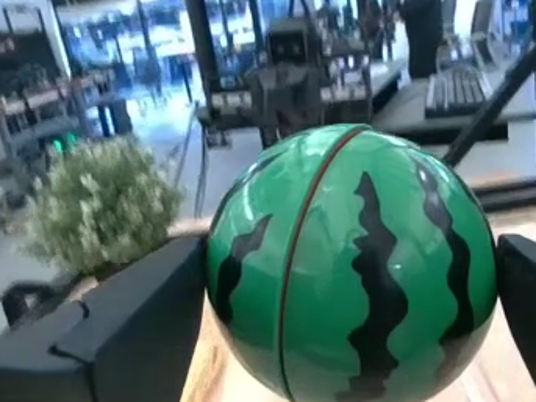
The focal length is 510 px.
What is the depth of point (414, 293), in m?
0.088
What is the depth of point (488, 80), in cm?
124.7
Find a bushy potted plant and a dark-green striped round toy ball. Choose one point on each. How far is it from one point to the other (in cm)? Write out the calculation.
Bushy potted plant: at (105, 205), depth ≈ 55.5 cm
Dark-green striped round toy ball: at (350, 246), depth ≈ 8.8 cm
Gap in the image plane ≈ 23.5 cm
Depth gap = 55.5 - 8.8 = 46.7 cm
Distance = sqrt(gap in the image plane^2 + depth gap^2) = sqrt(23.5^2 + 46.7^2) = 52.3 cm
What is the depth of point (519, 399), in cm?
40.5
